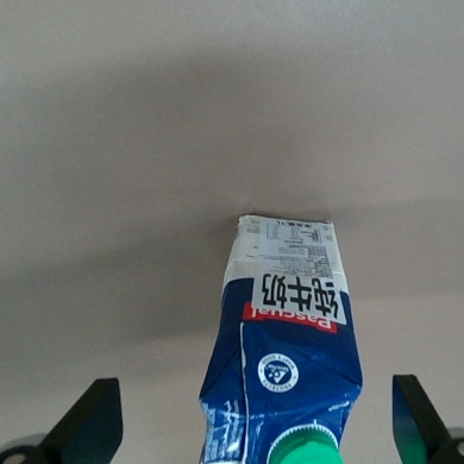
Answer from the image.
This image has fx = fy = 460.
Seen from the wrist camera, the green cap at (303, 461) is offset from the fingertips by 0.02 m right.
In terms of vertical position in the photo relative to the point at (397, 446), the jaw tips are further up.
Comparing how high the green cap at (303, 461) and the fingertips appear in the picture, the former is lower.
